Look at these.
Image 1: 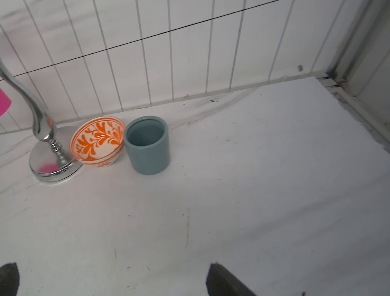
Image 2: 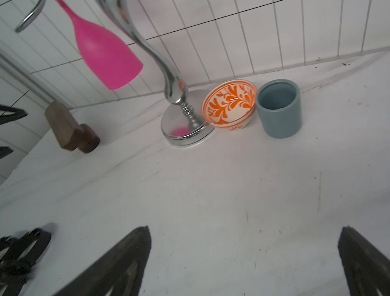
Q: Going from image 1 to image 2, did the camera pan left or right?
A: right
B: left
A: B
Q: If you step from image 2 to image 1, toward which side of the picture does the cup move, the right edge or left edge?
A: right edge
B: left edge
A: B
